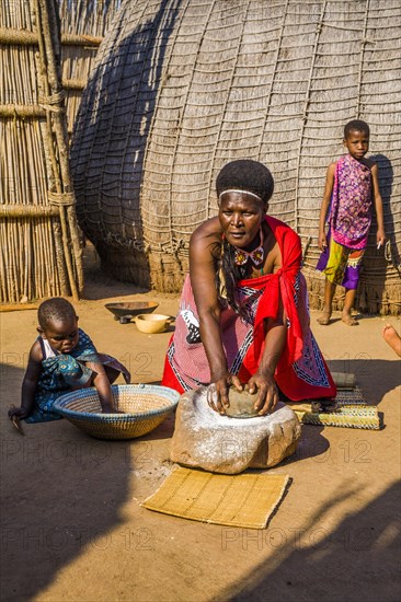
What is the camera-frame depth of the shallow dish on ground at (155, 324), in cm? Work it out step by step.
Opposite edges: (135, 324), (172, 320)
Physical size across the view ≈ 28.9 cm
Size in pixels = sqrt((172 - 135)^2 + (324 - 320)^2) = 37 px
Focal length ≈ 740 px
Depth = focal length * physical size / size in pixels = 740 * 28.9 / 37 = 578.0 cm
